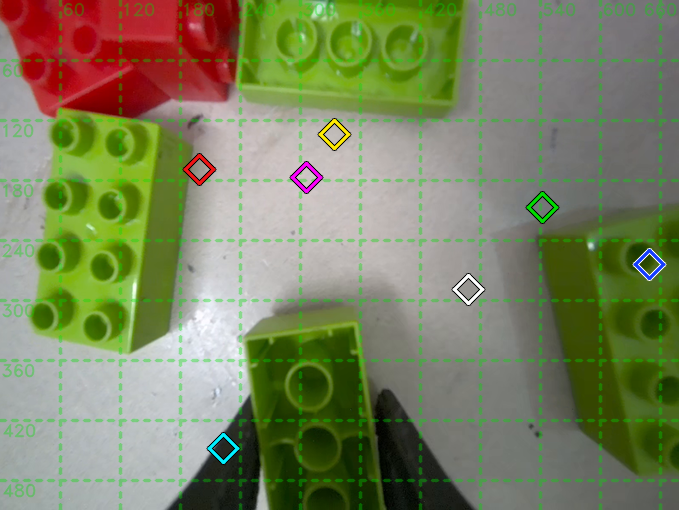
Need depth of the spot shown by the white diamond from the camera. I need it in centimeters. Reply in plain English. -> About 10cm from the camera.
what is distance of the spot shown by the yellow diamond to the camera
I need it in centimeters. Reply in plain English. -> The camera is 10cm from the spot shown by the yellow diamond.
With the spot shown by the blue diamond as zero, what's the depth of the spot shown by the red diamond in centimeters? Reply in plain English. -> Approximately 2cm.
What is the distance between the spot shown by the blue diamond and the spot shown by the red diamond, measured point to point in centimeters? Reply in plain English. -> It comes to 13cm.
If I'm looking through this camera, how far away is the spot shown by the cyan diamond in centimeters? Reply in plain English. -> 7cm, roughly.
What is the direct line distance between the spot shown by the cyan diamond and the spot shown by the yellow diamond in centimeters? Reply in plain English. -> 9cm
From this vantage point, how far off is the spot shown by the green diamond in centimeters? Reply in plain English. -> The spot shown by the green diamond sits about 10cm away.
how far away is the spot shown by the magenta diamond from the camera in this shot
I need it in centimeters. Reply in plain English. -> 10cm.
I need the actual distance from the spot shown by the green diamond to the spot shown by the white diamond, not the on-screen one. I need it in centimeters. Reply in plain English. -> About 3cm apart.
